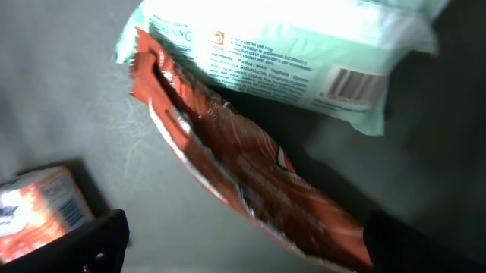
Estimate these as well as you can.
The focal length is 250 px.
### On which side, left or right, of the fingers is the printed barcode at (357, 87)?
Should be right.

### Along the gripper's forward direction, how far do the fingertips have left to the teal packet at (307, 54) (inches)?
I'd say 0.8 inches.

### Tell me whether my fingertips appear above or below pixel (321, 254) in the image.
In the image, the fingertips are above pixel (321, 254).

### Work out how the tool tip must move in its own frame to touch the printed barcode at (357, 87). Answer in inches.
In the gripper's own frame, the offset from the fingertips to the printed barcode at (357, 87) is 1.8 inches right, 1.9 inches up and 1.0 inches forward.

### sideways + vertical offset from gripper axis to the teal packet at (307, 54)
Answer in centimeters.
The sideways and vertical offset from the gripper's axis to the teal packet at (307, 54) is 2.3 centimeters right and 6.0 centimeters up.

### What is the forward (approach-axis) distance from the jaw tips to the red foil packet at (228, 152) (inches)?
About 1.0 inches along the axis.

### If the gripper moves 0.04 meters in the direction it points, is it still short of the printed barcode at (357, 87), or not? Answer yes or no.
No

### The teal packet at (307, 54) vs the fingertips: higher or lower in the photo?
The teal packet at (307, 54) is higher in the photo.

